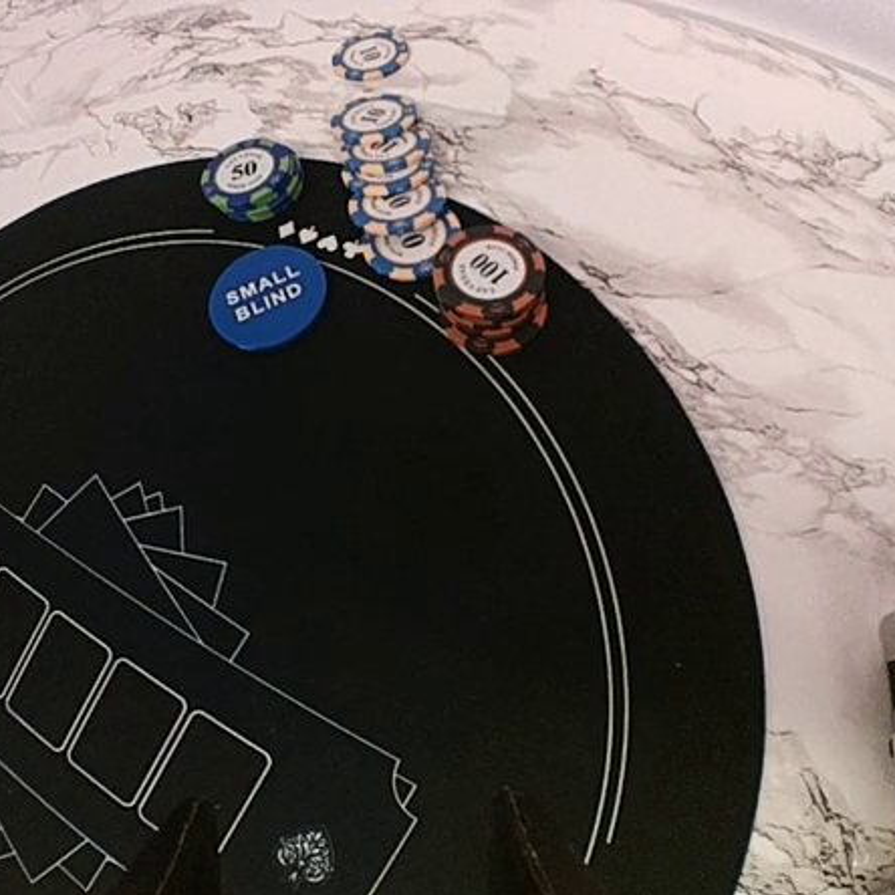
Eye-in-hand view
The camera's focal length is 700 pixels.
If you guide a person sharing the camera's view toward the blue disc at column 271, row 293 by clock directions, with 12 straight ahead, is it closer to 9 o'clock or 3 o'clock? 9 o'clock
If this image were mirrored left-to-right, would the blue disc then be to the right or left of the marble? right
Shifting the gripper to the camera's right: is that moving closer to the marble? yes
